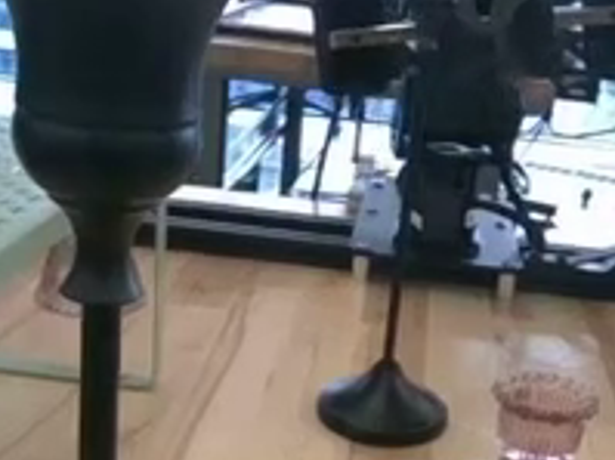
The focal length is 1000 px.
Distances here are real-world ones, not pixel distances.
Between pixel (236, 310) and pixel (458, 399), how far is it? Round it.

about 7 inches

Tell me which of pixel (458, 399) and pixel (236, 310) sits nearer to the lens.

pixel (458, 399)

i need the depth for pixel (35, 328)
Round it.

about 24 inches

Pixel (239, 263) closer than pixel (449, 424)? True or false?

false

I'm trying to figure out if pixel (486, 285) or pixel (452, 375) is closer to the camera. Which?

pixel (452, 375)

